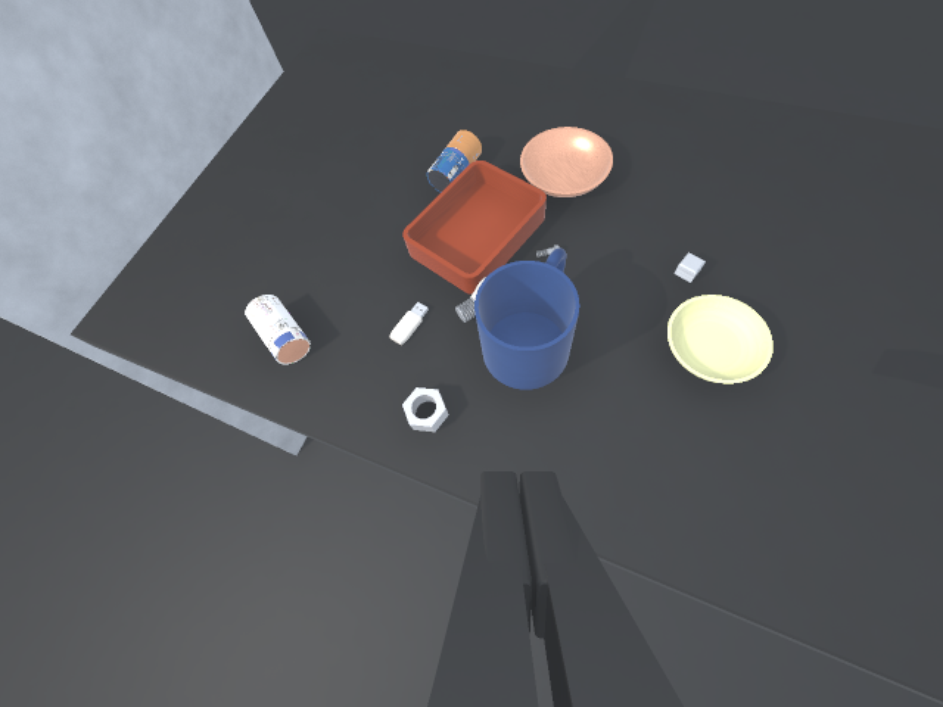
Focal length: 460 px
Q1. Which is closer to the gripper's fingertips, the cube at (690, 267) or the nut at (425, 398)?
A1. the nut

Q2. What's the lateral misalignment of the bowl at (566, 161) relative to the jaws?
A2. right 8.4 cm

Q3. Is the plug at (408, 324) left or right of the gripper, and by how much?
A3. left 7.4 cm

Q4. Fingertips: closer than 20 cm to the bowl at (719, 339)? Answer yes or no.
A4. no

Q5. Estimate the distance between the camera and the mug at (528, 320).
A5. 41.4 cm

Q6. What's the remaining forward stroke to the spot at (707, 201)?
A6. 37.1 cm

